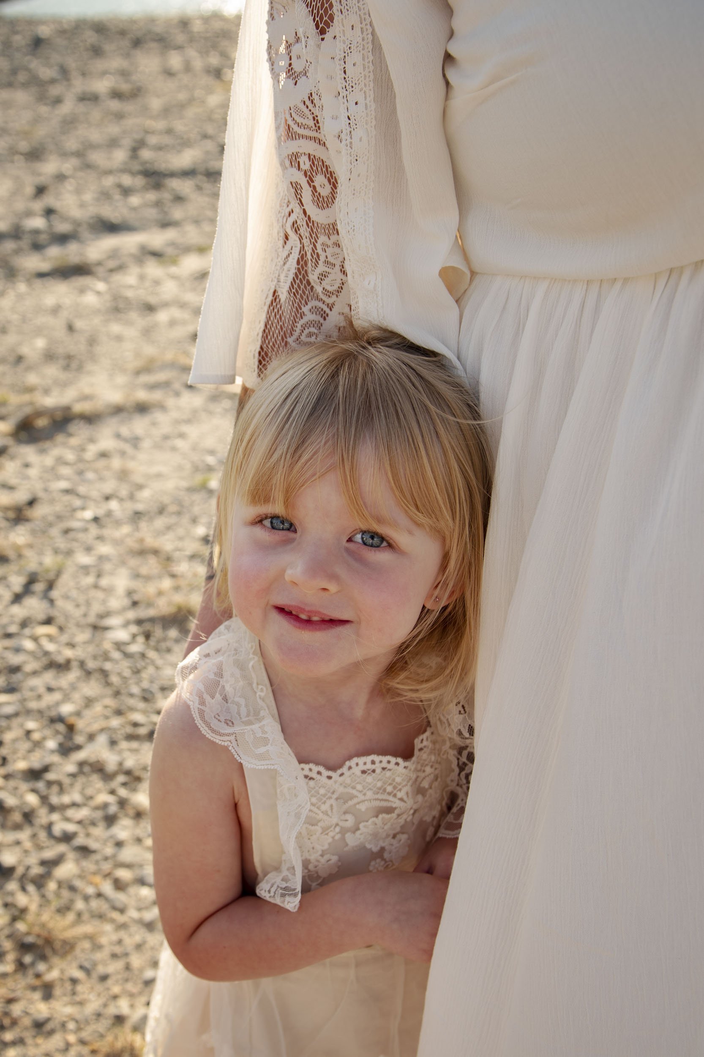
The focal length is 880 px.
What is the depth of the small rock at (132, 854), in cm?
230.1
